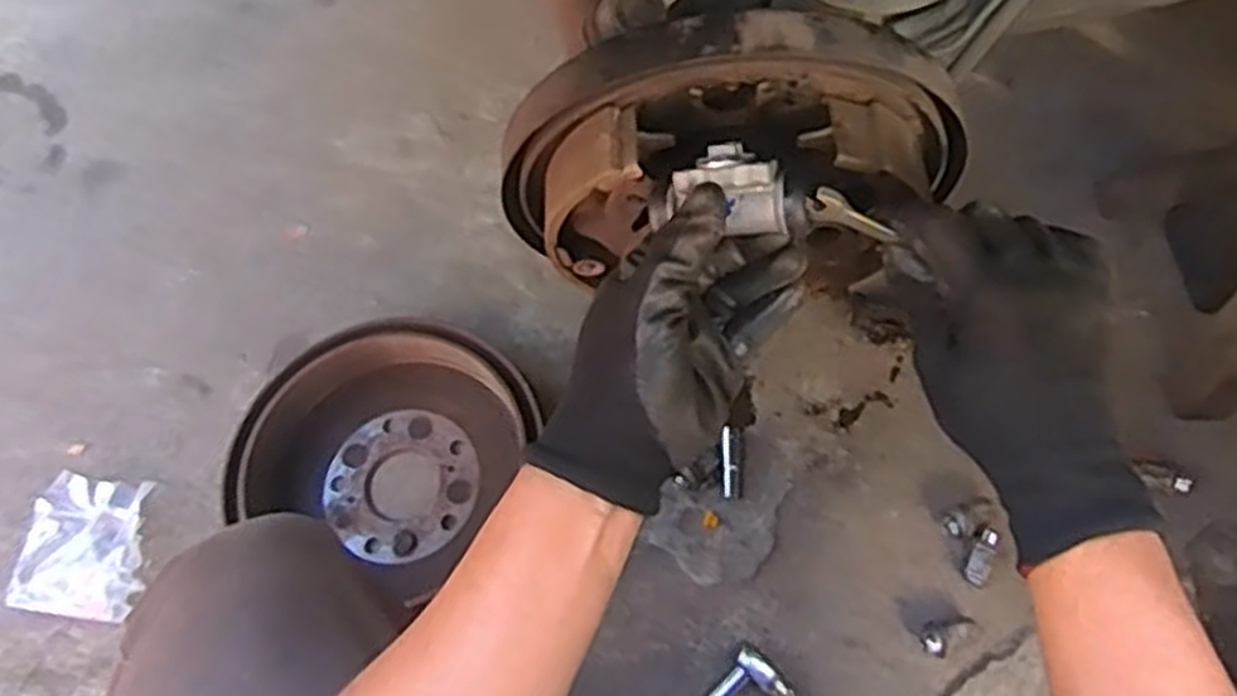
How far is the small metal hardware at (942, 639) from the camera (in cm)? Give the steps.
Endpoints: (965, 617), (931, 656)
Actual size ≈ 4.3 cm
Apparent size = sqrt((965 - 931)^2 + (656 - 617)^2) = 52 px
Focal length ≈ 960 px
Distance from the camera = focal length * actual size / apparent size = 960 * 4.3 / 52 = 79.4 cm
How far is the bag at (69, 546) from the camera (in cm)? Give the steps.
Endpoints: (89, 477), (69, 618)
Actual size ≈ 12.3 cm
Apparent size = sqrt((89 - 69)^2 + (618 - 477)^2) = 142 px
Distance from the camera = focal length * actual size / apparent size = 960 * 12.3 / 142 = 83.2 cm
